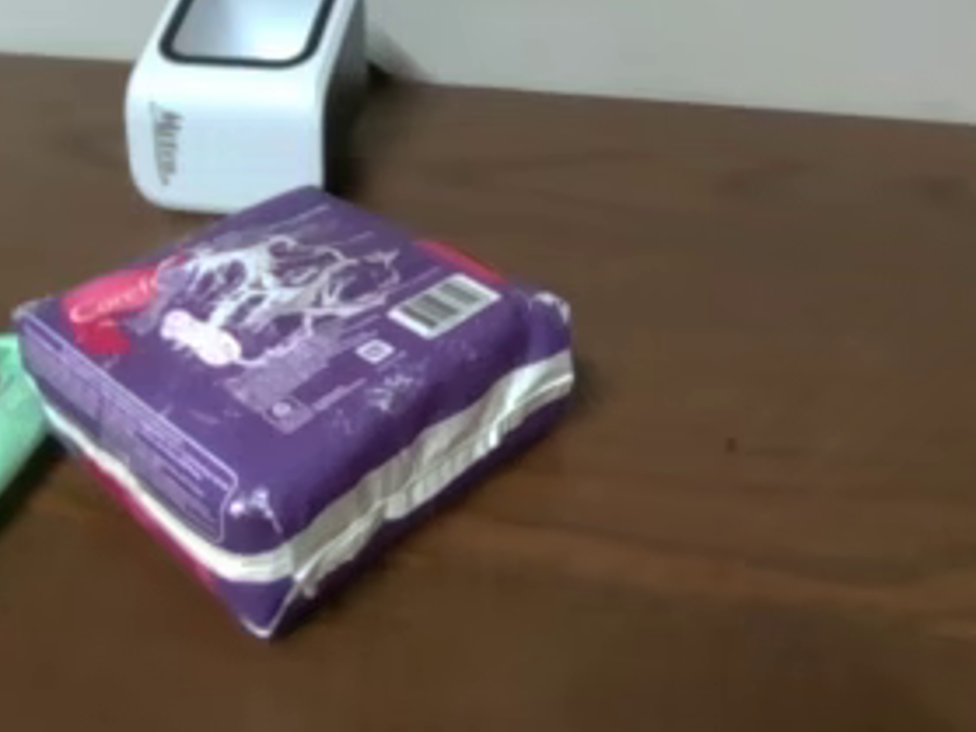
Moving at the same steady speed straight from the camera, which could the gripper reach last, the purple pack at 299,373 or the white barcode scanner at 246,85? the white barcode scanner
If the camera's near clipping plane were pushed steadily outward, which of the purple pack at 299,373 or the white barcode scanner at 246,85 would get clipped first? the purple pack
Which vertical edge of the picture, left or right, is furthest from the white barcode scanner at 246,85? right
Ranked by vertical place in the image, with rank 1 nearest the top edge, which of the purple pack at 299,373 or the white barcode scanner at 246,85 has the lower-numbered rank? the white barcode scanner
